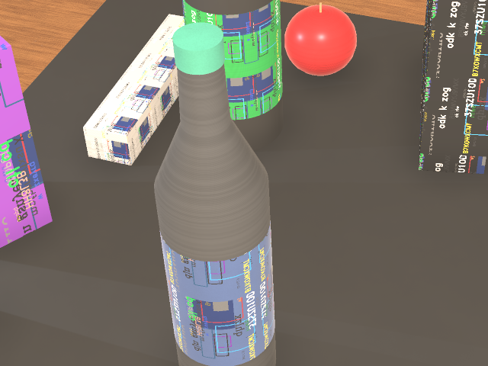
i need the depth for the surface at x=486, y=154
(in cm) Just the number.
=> 98
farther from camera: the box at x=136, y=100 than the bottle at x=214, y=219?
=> yes
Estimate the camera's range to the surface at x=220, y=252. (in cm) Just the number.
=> 68
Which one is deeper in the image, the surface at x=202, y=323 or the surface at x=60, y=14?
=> surface at x=60, y=14
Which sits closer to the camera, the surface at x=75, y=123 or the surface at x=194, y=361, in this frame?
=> surface at x=194, y=361
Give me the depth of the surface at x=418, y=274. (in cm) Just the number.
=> 87
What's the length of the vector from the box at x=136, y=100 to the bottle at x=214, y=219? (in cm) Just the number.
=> 37
